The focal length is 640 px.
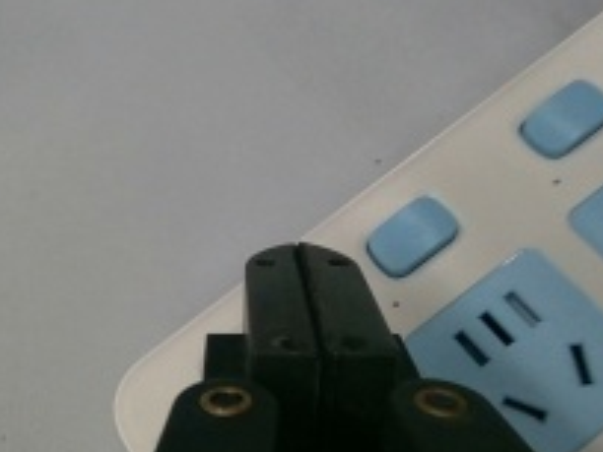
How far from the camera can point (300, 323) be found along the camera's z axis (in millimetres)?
82

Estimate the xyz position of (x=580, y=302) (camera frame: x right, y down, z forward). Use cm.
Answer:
(5.3, 1.5, 12.9)

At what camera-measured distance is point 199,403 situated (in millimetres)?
69

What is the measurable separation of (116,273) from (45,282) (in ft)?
0.07

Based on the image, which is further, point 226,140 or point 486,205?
point 226,140

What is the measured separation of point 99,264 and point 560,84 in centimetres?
12.6

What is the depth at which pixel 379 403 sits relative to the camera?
2.97 inches

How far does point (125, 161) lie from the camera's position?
0.635 feet

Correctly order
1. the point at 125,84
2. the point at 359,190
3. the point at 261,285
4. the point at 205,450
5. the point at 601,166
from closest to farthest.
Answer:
the point at 205,450 < the point at 261,285 < the point at 601,166 < the point at 359,190 < the point at 125,84

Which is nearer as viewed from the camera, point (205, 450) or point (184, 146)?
point (205, 450)

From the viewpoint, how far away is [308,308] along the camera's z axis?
0.09 m

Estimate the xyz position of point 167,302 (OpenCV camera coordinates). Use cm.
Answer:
(-3.7, 2.1, 17.3)

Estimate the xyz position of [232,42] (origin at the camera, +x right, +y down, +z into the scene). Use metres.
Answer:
(-0.022, -0.058, 0.205)

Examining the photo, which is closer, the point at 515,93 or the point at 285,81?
the point at 515,93

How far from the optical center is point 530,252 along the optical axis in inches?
5.28

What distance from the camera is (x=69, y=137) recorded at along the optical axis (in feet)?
0.66

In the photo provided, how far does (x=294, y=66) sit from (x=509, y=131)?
0.247ft

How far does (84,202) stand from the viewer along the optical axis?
0.19 metres

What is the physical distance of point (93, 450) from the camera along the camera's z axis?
159 mm

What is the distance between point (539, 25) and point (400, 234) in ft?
0.29

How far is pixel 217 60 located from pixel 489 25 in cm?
8.1

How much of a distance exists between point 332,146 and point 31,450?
117 millimetres

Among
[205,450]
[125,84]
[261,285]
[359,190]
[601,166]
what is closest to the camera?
[205,450]
